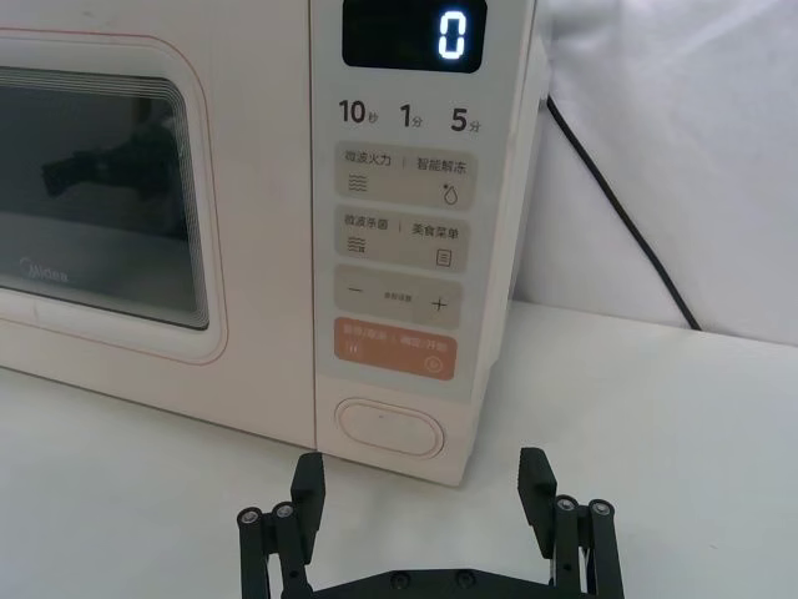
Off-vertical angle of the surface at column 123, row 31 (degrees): 2
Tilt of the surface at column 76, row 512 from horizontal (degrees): 0
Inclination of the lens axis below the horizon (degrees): 23
